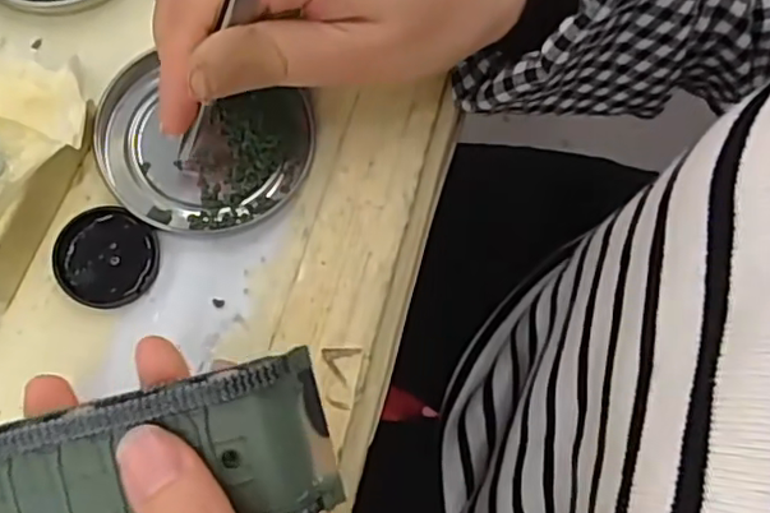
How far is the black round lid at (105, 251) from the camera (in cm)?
25.7
